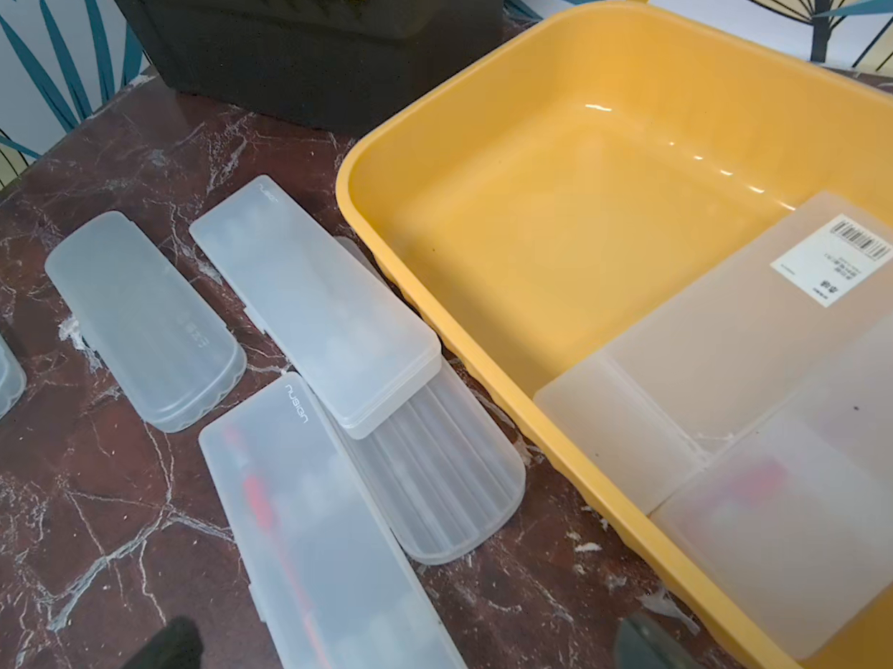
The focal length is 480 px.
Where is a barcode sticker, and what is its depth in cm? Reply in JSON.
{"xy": [835, 260], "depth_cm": 25.3}
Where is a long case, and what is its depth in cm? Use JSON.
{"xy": [338, 589], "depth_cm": 23.3}
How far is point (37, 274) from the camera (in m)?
0.419
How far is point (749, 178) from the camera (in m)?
0.311
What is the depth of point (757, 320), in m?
0.246
